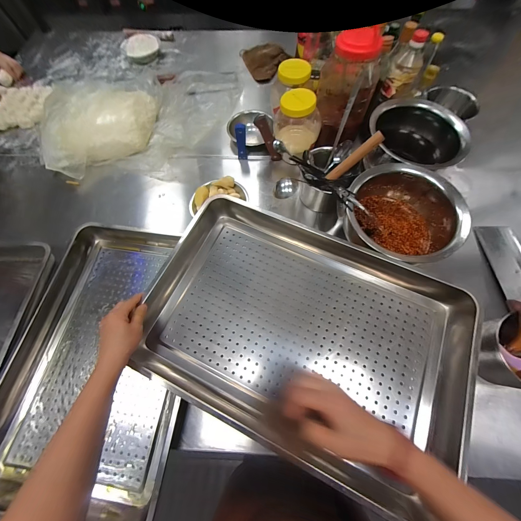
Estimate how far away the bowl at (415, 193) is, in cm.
55.0
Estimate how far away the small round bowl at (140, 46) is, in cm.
95.9
